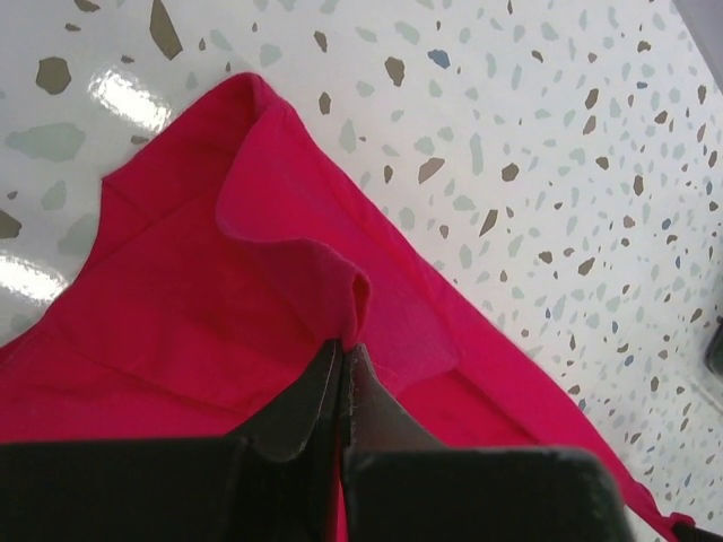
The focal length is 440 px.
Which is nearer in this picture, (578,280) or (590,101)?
(590,101)

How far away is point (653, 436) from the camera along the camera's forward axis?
0.555 metres

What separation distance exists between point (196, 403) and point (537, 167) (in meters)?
0.325

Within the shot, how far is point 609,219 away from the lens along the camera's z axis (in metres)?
0.435

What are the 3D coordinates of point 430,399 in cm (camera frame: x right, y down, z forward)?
(5.0, 9.9, 35.1)

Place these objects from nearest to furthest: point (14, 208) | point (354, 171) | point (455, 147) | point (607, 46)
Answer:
point (14, 208) < point (354, 171) < point (455, 147) < point (607, 46)

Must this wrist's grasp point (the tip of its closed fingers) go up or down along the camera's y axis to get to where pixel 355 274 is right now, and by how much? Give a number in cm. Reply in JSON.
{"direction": "up", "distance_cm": 2.4}

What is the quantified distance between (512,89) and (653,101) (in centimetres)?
18.3

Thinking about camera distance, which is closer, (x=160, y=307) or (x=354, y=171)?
(x=160, y=307)

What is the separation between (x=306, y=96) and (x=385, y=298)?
5.64 inches

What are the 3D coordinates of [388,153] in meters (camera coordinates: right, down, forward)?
(0.014, -0.087, 0.315)

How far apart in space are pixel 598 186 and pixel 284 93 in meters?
0.309

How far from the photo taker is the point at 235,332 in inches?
11.06

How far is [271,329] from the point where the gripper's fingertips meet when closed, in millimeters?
149

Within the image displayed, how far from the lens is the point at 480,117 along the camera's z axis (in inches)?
13.54

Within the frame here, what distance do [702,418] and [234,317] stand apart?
2.160 ft

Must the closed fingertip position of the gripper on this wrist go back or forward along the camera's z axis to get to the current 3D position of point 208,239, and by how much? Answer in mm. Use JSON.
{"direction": "forward", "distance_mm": 116}

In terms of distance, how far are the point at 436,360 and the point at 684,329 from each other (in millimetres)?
394

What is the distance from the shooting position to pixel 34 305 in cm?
24.0

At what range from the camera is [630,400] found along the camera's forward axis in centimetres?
51.6

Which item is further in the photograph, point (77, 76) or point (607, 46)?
point (607, 46)

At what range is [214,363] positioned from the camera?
27.8cm

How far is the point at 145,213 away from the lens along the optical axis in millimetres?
253

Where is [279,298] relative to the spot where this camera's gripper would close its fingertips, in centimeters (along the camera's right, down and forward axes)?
(-4.9, -0.9, 13.2)

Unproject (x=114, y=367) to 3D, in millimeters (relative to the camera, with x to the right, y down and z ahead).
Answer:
(-148, 54, 255)

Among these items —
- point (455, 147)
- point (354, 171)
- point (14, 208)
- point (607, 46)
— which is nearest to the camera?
point (14, 208)

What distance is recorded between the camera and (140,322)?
0.257 m
